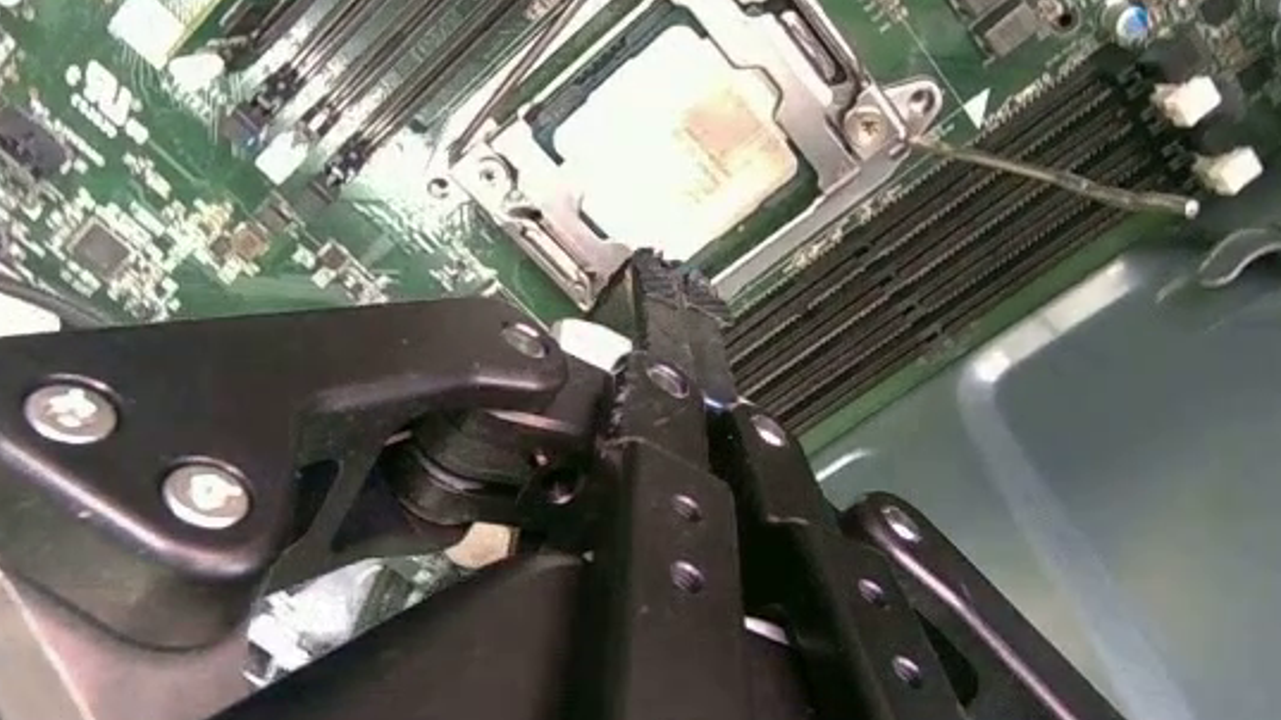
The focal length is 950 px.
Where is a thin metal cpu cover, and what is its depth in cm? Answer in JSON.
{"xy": [549, 213], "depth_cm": 21.4}
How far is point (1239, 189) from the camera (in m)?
0.213
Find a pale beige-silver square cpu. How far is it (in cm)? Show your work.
Position in the image: (669, 139)
Opposite edges: (593, 214), (759, 82)
Span in the image = sqrt((759 - 593)**2 + (214 - 82)**2) = 212 px
True span ~ 4.5 cm
Depth = focal length * true span / span in the image = 950 * 4.5 / 212 = 20.2 cm
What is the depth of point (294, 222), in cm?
22.4
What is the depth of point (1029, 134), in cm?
20.7
